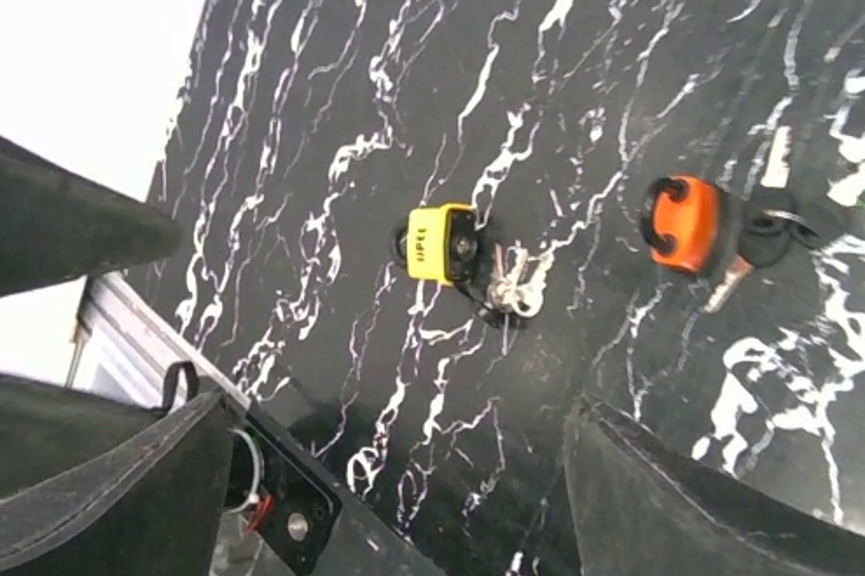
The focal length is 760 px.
the key at (766, 229) along-axis offset from the fingertips - 17.5 centimetres
lateral move to align with the key at (766, 229) - right 18.2 centimetres
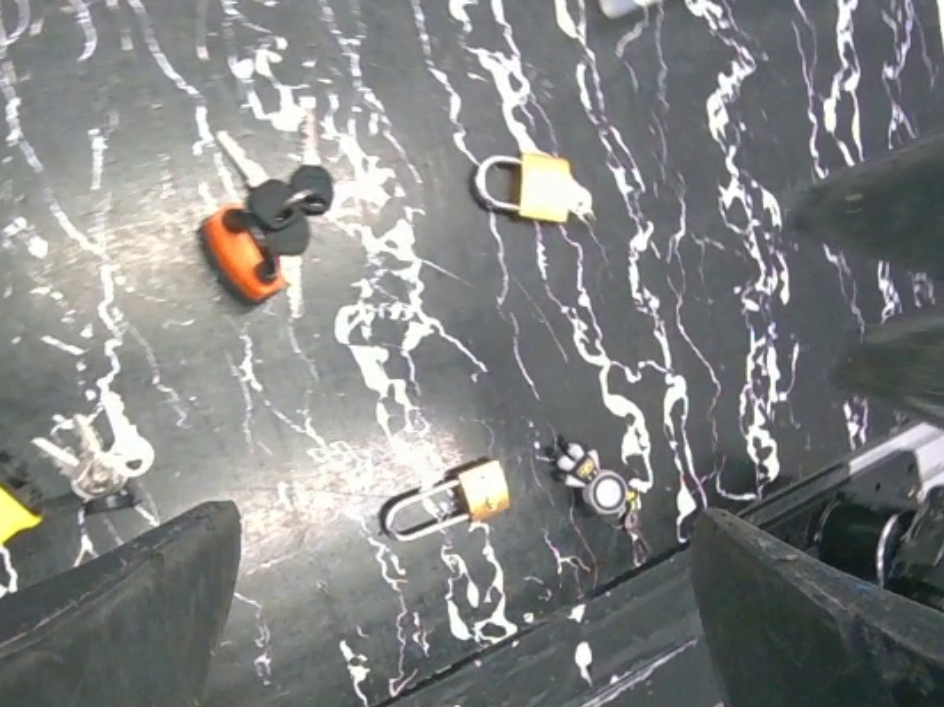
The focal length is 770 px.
the orange padlock at (250, 270) along-axis offset from the fingertips - 19.4 centimetres
lateral move to align with the orange padlock at (250, 270) - left 9.8 centimetres
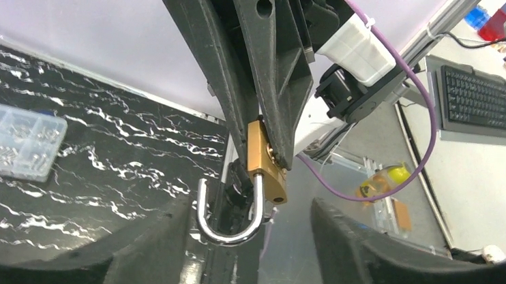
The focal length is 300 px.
the brass padlock along-axis offset from the fingertips - 0.7 centimetres
lateral move to align with the brass padlock - right 0.6 centimetres
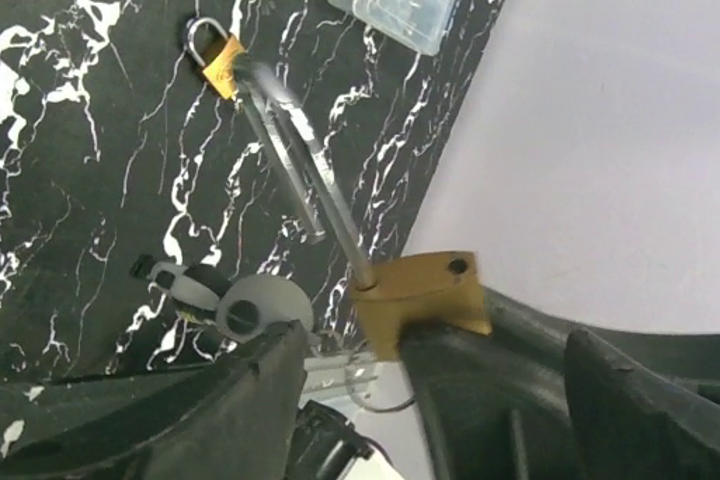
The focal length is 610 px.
the small brass padlock along-axis offset from the fingertips - 30.1 centimetres
lateral move to align with the small brass padlock - left 14.7 centimetres
